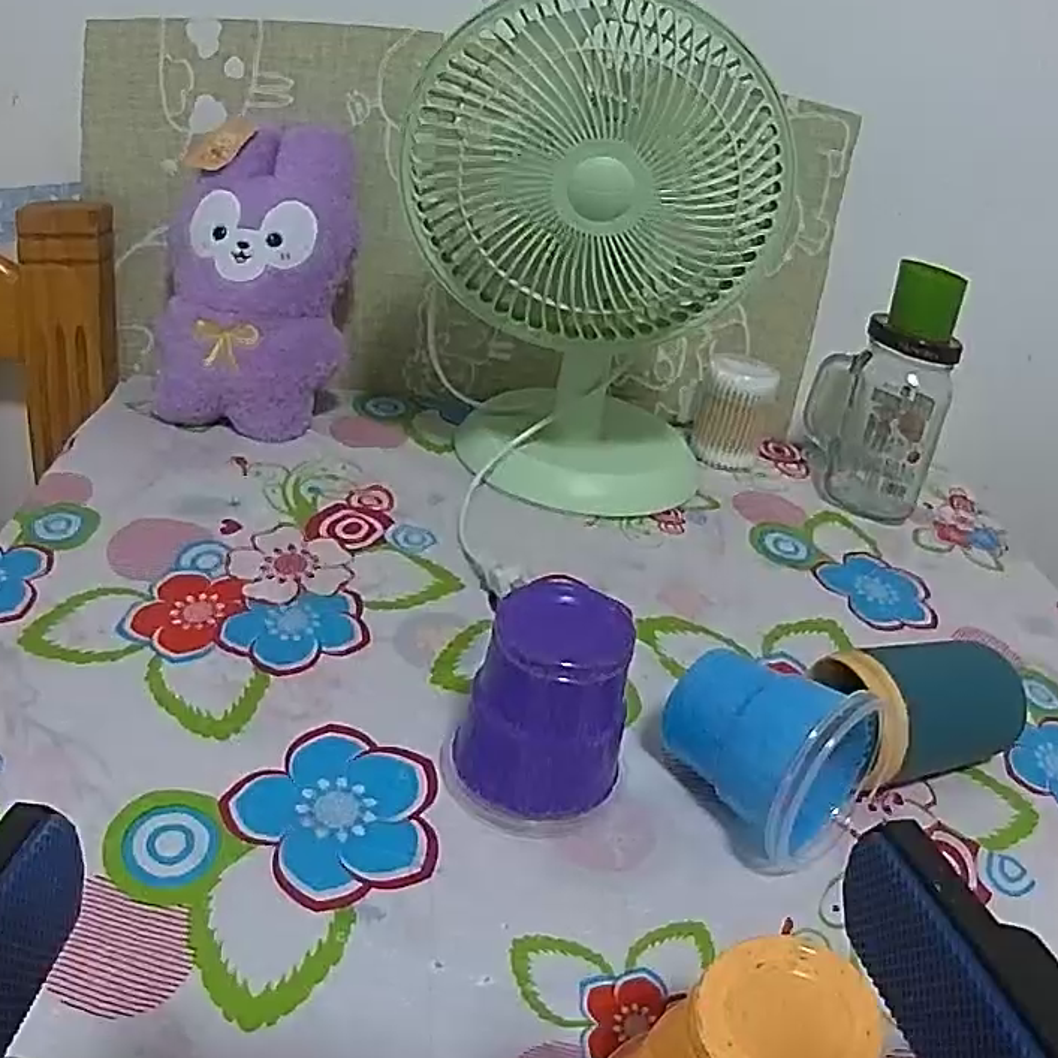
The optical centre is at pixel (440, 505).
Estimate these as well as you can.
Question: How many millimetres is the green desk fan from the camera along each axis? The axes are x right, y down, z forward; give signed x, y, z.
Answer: 75, -164, 465

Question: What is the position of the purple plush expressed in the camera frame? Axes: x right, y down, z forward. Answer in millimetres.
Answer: -131, -177, 589

